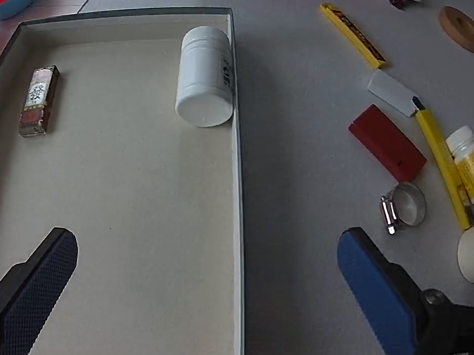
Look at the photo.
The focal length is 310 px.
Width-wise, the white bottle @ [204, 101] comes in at 0.037 m.
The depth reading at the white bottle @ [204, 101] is 0.200 m.
